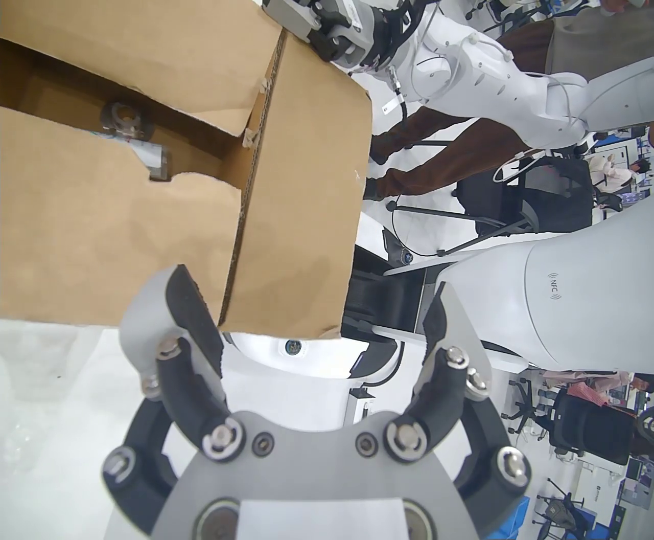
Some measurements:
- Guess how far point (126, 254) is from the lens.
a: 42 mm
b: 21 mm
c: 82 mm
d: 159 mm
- d
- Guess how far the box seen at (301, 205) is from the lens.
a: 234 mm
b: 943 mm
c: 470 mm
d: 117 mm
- a
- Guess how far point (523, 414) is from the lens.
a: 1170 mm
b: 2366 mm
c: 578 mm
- b
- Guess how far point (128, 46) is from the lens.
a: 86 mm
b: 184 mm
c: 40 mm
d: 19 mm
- b
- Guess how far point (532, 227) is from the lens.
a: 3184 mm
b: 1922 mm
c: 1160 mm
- c
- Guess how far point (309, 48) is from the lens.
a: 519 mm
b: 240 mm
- b
